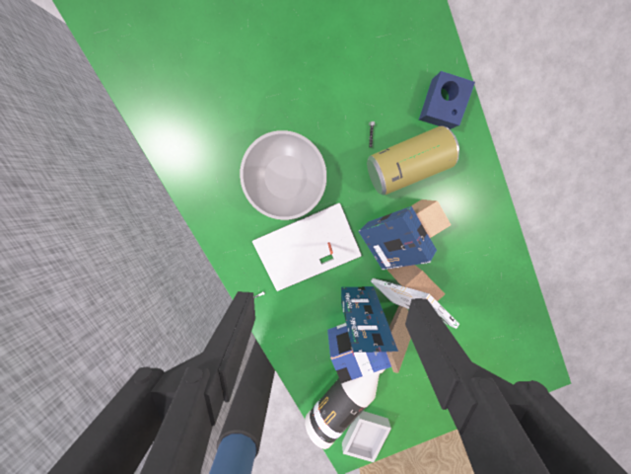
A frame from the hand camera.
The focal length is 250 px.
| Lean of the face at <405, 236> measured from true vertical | 43° |
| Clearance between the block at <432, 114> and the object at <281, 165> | 173mm |
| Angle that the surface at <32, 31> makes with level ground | 90° |
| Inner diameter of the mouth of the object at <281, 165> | 126mm |
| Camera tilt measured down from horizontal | 79° |
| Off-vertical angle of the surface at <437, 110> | 90° |
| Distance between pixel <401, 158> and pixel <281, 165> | 190mm |
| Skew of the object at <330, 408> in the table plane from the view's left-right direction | 53° |
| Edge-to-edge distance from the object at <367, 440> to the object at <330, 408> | 28mm |
